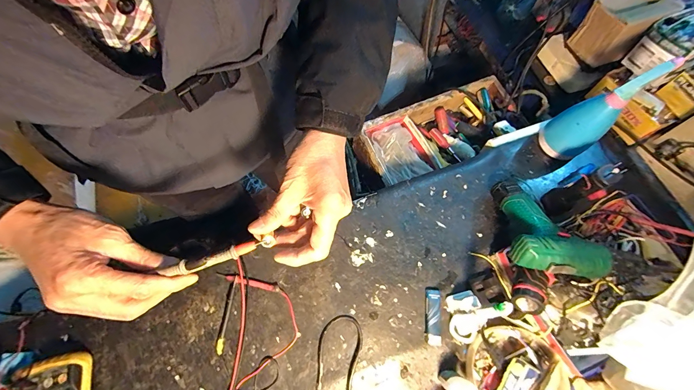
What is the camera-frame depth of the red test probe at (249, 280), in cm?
52.0
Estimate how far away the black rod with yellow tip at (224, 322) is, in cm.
50.1
